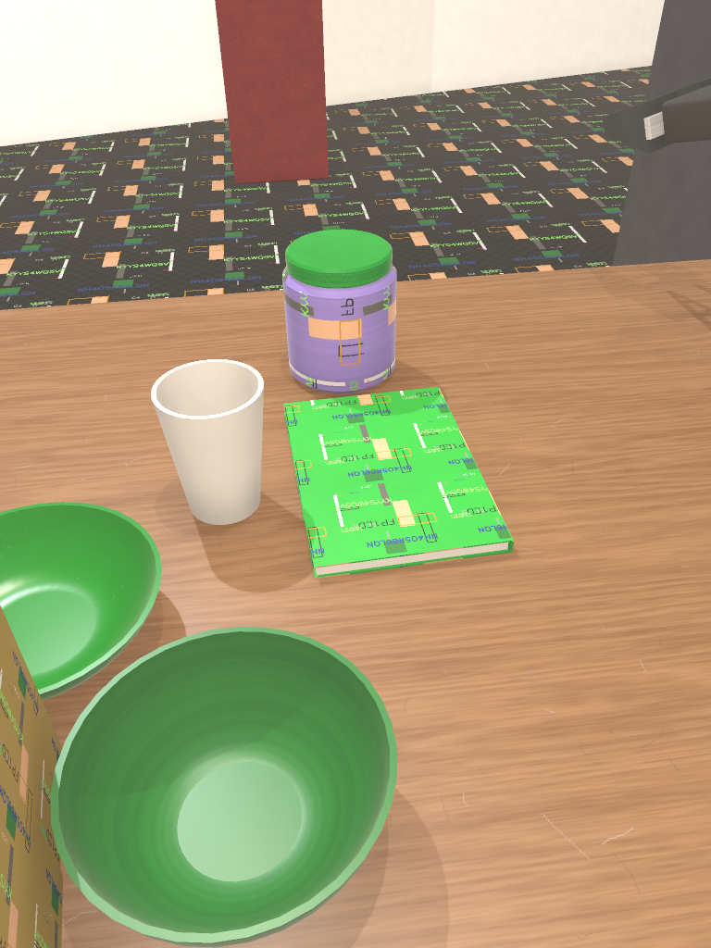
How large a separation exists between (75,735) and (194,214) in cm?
267.4

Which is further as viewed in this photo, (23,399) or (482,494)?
(23,399)

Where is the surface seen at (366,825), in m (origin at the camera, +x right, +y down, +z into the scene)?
(0.004, 0.144, 0.321)

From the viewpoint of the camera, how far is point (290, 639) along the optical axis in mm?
372

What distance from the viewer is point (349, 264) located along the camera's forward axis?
0.576m

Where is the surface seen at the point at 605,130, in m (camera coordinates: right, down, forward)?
(0.231, -0.317, 0.721)

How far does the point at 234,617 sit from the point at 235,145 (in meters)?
2.820

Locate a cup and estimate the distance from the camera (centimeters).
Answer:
(214,442), 46.2 centimeters

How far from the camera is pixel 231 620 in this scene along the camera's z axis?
1.469ft

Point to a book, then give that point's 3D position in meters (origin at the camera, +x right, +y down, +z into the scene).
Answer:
(389,483), at (0.023, 0.007, 0.527)

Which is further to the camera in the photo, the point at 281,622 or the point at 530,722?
the point at 281,622

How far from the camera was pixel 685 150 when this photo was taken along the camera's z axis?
162.2 centimetres

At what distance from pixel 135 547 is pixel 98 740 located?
136mm

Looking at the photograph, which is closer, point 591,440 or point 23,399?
point 591,440

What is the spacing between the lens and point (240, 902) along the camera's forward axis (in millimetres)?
322

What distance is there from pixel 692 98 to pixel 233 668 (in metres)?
0.545

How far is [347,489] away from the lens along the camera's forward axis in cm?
52.3

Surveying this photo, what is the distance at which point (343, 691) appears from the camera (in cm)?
36.2

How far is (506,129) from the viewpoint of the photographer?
11.637 ft
